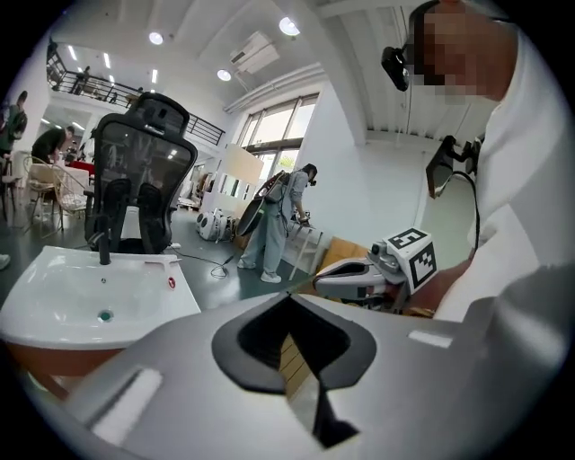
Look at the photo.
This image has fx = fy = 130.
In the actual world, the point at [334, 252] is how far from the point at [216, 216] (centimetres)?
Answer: 213.7 cm
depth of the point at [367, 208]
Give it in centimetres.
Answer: 193.1 cm
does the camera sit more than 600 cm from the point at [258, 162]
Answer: No
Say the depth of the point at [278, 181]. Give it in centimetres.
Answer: 130.9 cm
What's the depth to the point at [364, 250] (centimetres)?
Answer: 180.5 cm
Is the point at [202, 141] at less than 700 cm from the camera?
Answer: Yes
